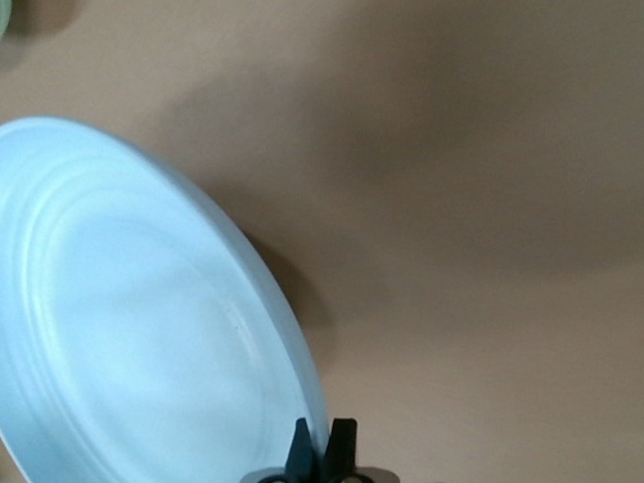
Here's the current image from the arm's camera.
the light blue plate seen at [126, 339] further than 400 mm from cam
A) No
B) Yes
A

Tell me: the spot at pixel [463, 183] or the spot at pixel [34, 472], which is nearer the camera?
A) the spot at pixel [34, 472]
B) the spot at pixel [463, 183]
A

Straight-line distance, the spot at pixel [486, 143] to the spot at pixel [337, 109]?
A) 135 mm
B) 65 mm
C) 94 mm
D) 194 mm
C

